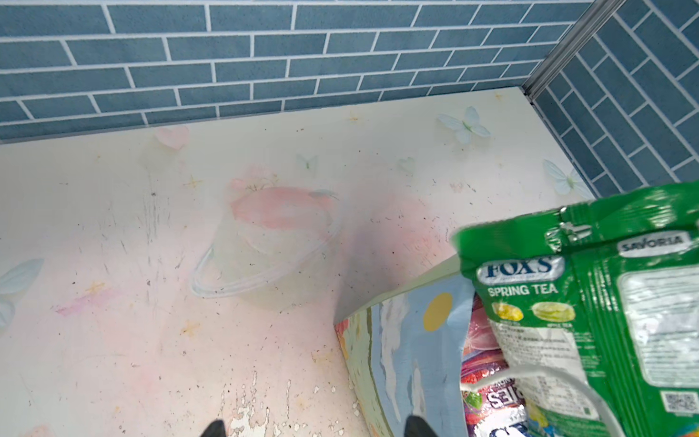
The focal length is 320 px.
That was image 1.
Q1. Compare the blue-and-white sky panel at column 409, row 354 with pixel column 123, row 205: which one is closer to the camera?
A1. the blue-and-white sky panel at column 409, row 354

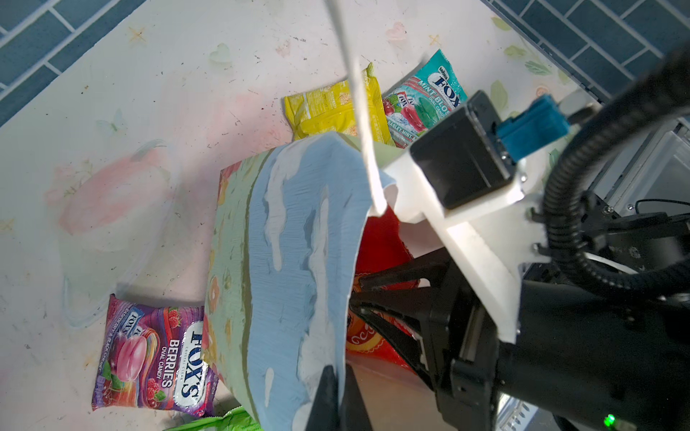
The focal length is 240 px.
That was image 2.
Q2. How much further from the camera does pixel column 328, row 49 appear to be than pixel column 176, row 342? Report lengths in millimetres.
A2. around 95 millimetres

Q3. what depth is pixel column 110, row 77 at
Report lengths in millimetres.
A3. around 383 millimetres

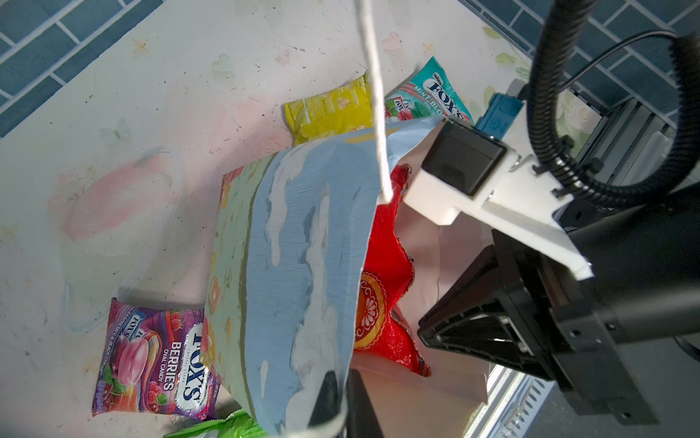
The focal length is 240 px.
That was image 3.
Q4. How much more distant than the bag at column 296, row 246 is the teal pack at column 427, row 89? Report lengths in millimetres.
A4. around 256 millimetres

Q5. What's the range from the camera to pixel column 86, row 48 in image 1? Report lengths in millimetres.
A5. around 417 millimetres

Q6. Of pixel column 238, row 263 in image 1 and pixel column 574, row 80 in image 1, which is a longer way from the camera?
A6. pixel column 574, row 80 in image 1

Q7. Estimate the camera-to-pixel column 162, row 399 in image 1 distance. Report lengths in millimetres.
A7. around 354 millimetres

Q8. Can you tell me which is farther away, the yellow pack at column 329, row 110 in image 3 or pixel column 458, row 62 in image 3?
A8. pixel column 458, row 62 in image 3

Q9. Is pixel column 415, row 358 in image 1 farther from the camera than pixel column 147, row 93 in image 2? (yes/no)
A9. no

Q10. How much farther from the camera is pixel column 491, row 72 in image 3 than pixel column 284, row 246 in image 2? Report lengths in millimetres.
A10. 298 millimetres

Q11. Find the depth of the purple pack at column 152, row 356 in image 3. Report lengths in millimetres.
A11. around 311 millimetres

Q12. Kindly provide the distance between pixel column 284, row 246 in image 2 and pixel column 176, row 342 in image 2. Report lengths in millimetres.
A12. around 270 millimetres

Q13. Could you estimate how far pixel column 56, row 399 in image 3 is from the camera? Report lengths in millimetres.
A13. around 328 millimetres

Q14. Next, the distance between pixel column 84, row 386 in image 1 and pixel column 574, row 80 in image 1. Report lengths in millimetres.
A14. around 1072 millimetres

